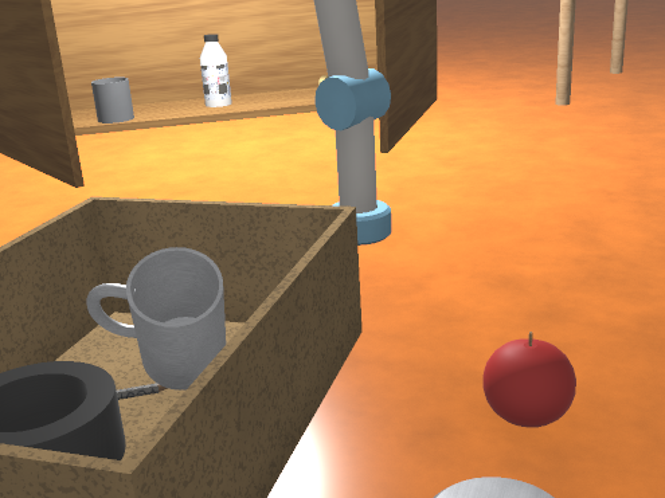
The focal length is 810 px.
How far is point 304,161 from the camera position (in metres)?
1.314

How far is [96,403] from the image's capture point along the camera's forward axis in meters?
0.548

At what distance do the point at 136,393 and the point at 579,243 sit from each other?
524mm

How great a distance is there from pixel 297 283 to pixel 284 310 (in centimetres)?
3.0

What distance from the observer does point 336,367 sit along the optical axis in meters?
0.662

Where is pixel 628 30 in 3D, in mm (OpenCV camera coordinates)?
(946, -700, 2611)

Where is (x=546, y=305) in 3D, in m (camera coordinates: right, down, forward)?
(0.202, 0.054, 0.766)

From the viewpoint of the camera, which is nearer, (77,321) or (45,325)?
(45,325)

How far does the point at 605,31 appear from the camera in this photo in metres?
2.613

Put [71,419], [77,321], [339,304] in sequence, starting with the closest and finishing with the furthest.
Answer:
[71,419] → [339,304] → [77,321]

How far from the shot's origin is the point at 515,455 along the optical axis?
54.9cm

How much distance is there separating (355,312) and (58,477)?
37.3 centimetres

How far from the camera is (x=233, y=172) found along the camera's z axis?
1278mm

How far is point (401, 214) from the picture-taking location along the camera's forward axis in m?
1.041

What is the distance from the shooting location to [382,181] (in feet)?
3.875

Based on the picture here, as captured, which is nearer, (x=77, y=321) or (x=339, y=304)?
(x=339, y=304)

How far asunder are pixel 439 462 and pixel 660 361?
0.228 m

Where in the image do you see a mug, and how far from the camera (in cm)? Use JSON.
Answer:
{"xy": [169, 300], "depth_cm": 65.7}
